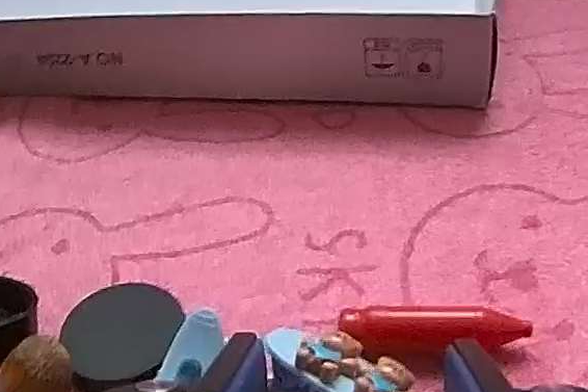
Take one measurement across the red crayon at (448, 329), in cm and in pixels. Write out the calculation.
True span ~ 4.5 cm
Endpoints: (340, 329), (533, 329)
Span in pixels = 533 - 340 = 193 px
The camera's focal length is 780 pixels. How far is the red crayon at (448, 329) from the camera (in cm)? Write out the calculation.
Depth = focal length * true span / span in pixels = 780 * 4.5 / 193 = 18.2 cm
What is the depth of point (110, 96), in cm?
28.3
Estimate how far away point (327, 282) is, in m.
0.204
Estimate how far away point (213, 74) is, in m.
0.272
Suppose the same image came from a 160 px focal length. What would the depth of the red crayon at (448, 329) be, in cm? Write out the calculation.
Depth = focal length * true span / span in pixels = 160 * 4.5 / 193 = 3.7 cm
